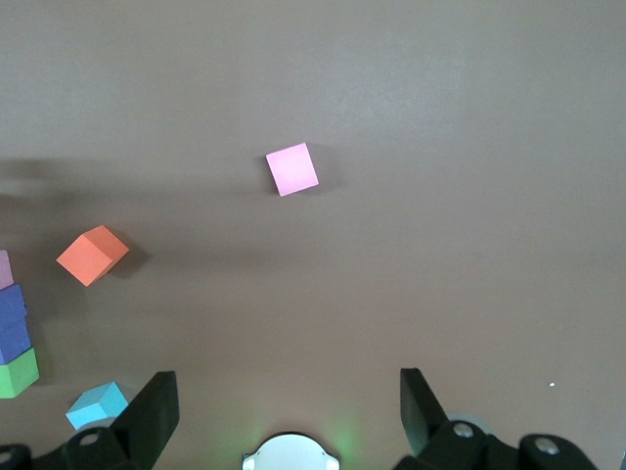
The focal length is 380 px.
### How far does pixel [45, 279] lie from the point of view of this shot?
64.6 cm

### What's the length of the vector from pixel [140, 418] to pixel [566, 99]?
69.6 cm

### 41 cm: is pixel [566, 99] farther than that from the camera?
Yes

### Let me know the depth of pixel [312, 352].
68.9 cm

